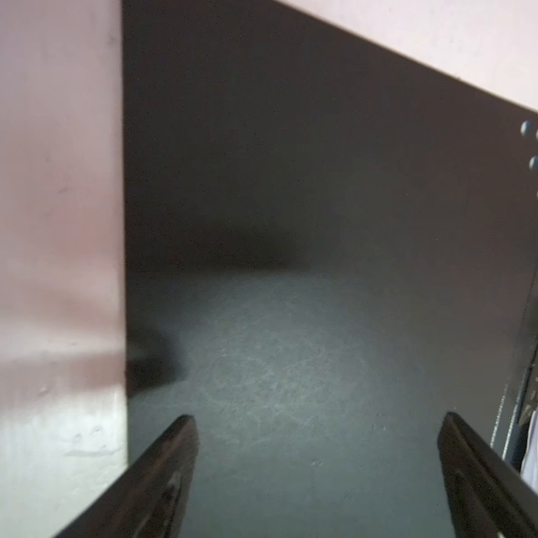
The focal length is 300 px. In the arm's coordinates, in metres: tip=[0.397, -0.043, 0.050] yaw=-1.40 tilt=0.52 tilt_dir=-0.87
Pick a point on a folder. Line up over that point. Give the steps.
Folder: at (276, 363)
Spot straight below the gripper: (269, 375)
Error right in the image ≈ 0.003 m
Error up in the image ≈ 0.005 m
Image right, in the arm's axes = (cos(yaw), sin(yaw)) = (cos(-1.40), sin(-1.40)) = (0.170, -0.985)
Image up, in the arm's axes = (-sin(yaw), cos(yaw)) = (0.985, 0.170)
Move = error right × image right + error up × image up = 0.003 × (0.170, -0.985) + 0.005 × (0.985, 0.170) = (0.005, -0.002) m
Target = tip + move = (0.397, -0.043) + (0.005, -0.002) = (0.402, -0.045) m
Length of the move = √(0.005² + (-0.002)²) = 0.005 m
Lined up before the move (within 0.02 m)? 0.005 < 0.02, so yes
